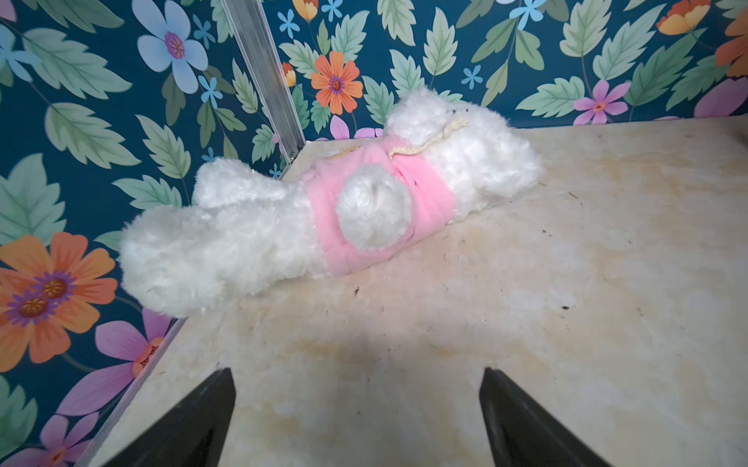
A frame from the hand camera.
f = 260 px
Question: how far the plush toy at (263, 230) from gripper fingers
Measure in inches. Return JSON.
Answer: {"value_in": 4.7}

